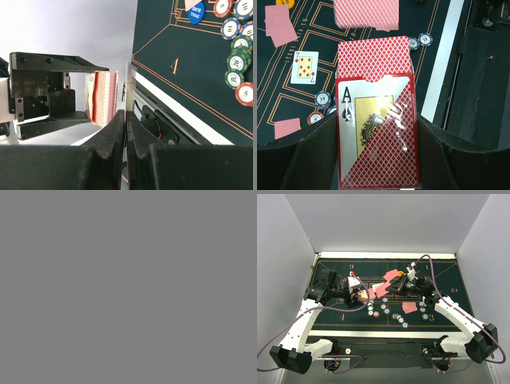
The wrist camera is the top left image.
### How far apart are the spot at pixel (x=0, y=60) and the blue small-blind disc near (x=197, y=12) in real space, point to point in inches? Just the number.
15.5

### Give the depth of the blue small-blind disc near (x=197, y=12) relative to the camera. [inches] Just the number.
16.0

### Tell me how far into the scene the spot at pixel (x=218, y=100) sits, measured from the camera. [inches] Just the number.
15.1

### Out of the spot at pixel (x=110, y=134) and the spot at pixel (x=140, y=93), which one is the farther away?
spot at pixel (x=140, y=93)

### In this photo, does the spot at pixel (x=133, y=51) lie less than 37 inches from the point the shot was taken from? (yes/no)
Yes.

